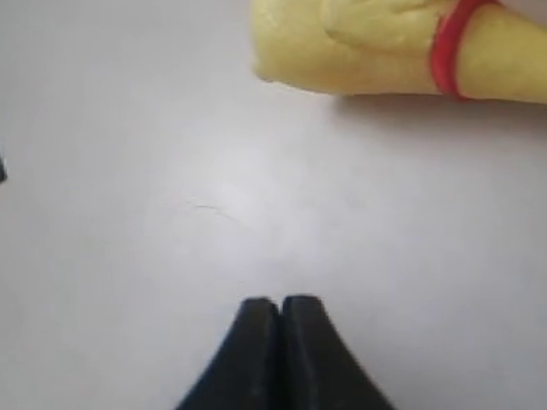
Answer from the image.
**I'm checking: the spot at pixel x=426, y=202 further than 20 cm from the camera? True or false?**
true

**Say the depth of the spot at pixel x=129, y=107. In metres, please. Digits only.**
0.504

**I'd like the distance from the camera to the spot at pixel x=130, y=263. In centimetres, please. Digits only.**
45.7

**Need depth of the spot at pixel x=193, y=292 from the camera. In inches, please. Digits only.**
16.4

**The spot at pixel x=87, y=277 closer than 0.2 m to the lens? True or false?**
false

